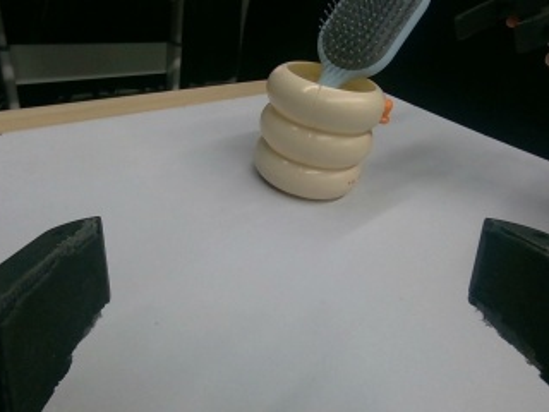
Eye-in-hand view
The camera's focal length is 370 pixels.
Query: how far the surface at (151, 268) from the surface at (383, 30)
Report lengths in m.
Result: Looks like 0.257 m.
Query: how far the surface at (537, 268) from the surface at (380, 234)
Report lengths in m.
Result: Looks like 0.257 m.
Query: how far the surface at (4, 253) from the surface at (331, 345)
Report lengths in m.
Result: Looks like 0.207 m.
